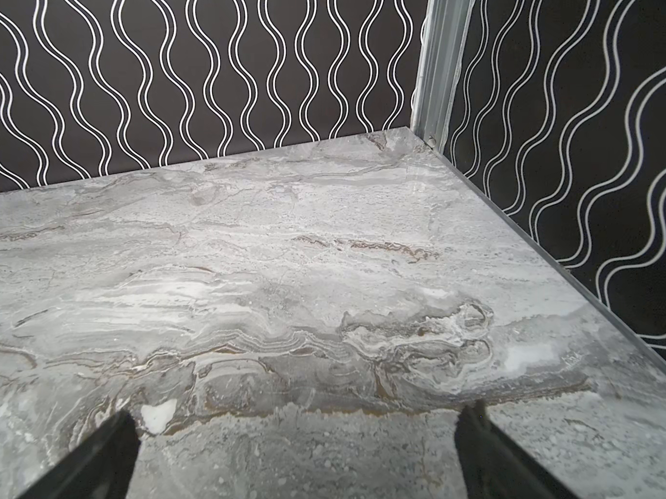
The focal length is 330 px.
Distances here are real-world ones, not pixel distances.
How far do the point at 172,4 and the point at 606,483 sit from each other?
0.499m

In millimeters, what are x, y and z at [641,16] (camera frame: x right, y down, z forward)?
(198, -141, 233)

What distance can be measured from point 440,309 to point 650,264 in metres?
0.156

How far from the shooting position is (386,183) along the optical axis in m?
0.361

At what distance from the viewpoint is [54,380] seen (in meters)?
0.195

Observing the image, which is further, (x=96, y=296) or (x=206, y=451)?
(x=96, y=296)

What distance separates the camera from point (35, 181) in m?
0.398

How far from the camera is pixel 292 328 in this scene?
0.228m

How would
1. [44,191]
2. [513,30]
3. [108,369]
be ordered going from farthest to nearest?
[44,191]
[513,30]
[108,369]

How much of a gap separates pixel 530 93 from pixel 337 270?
9.79 inches

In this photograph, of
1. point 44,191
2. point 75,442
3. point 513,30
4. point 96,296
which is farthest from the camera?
point 44,191

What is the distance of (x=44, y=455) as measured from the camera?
165 mm

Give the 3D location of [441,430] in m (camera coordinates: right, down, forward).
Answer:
(0.057, 0.091, 0.185)

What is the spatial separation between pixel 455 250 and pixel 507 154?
161 millimetres

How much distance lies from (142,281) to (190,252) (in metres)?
0.046

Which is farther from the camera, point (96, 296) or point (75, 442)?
point (96, 296)

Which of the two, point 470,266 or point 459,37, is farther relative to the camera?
point 459,37

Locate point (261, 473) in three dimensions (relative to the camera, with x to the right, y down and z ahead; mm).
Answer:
(-37, 108, 166)

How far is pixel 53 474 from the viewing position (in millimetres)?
64

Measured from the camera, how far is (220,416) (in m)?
0.185

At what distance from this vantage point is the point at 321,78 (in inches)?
16.73

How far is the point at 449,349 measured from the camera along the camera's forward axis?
219 mm

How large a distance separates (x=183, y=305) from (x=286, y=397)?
108 mm
